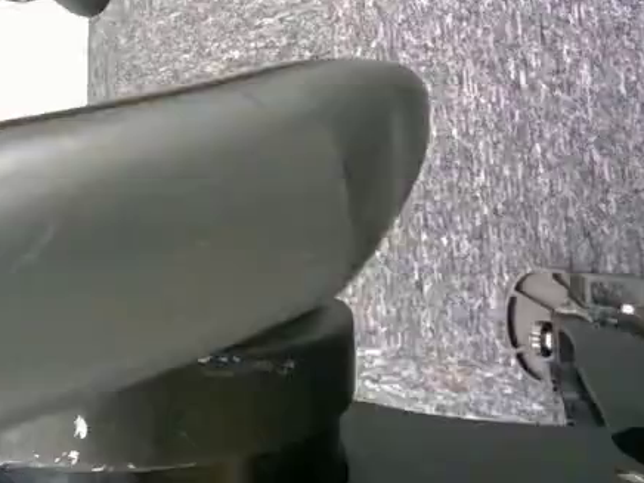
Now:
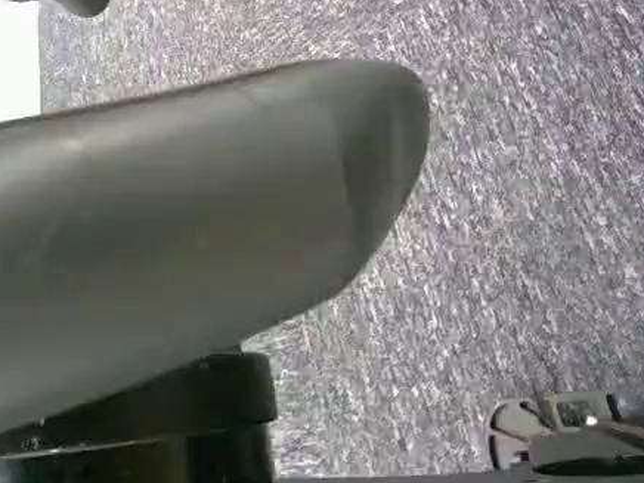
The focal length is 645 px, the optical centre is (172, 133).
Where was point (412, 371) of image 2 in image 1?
[446, 221]
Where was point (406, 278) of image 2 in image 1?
[462, 130]
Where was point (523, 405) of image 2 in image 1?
[555, 276]
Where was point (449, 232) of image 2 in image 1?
[524, 90]
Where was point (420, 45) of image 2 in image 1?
out of view
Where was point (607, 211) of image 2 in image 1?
out of view
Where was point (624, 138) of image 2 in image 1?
out of view
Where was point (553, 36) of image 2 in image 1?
out of view
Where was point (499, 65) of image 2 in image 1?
out of view
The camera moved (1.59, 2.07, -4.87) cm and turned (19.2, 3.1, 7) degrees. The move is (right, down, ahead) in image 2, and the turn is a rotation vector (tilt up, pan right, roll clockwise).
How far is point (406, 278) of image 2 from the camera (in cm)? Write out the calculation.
In image 1: (462, 130)
Lens distortion: small
Without the rotation = (462, 130) rotated by (-19.2, -3.1, -7) degrees = (444, 316)
Disparity in x = 444 - 406 = 38 px
Pixels from centre = 444 - 172 = 272 px
Depth = (focal length · move right - pixels from centre · move ahead) / disparity = (645 · 1.59 - 272 · (-4.87)) / 38 = (1025.55 - (-1324.64)) / 38 = 2350.19 / 38 = 61.8 cm
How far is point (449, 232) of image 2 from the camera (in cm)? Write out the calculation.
In image 1: (524, 90)
Lens distortion: small
Without the rotation = (524, 90) rotated by (-19.2, -3.1, -7) degrees = (493, 267)
Disparity in x = 493 - 449 = 44 px
Pixels from centre = 493 - 172 = 321 px
Depth = (focal length · move right - pixels from centre · move ahead) / disparity = (645 · 1.59 - 321 · (-4.87)) / 44 = (1025.55 - (-1563.27)) / 44 = 2588.82 / 44 = 58.8 cm
